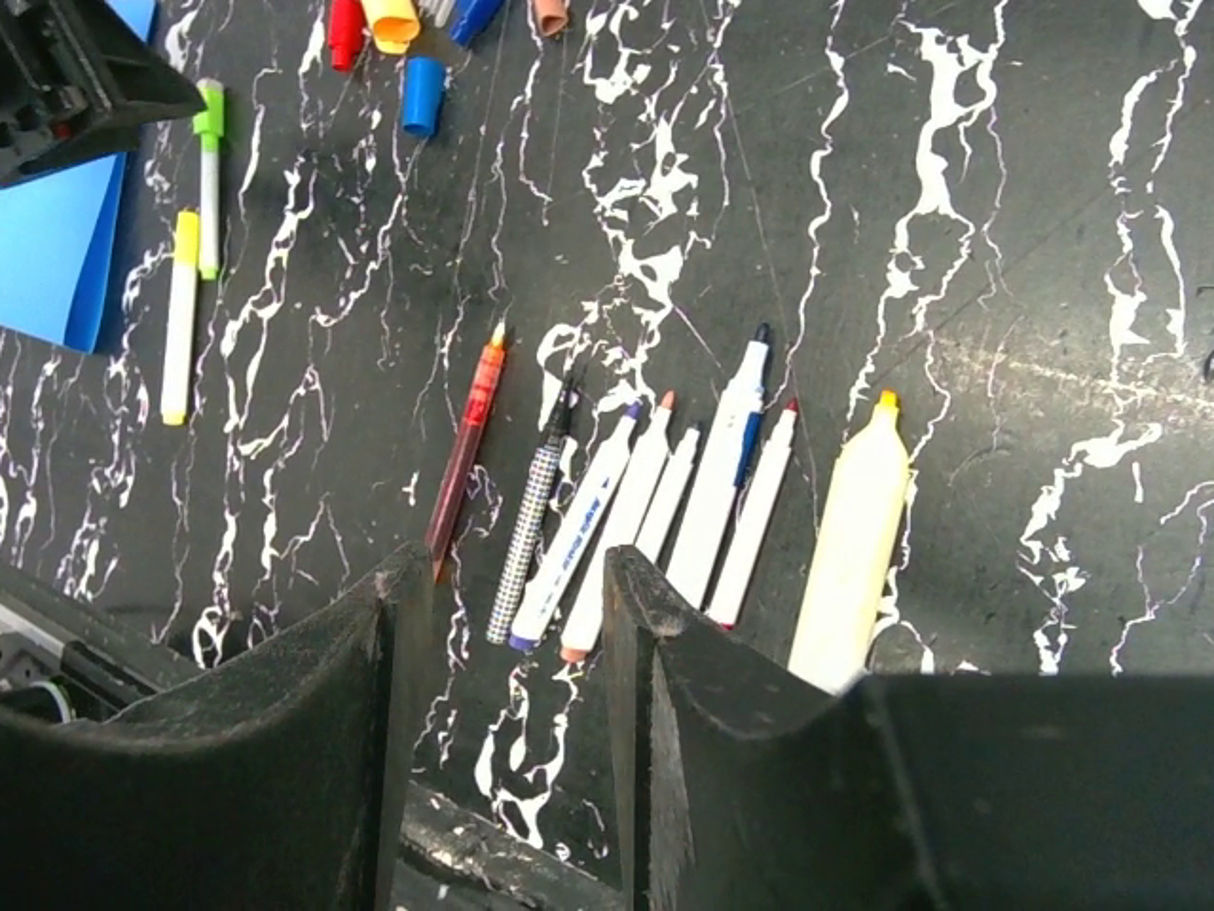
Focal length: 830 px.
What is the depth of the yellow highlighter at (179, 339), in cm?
47.5
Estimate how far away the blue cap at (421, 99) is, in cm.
37.2
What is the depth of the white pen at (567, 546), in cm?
34.0
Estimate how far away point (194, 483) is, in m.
0.471
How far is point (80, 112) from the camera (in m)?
0.355
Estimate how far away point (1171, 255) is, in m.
0.236
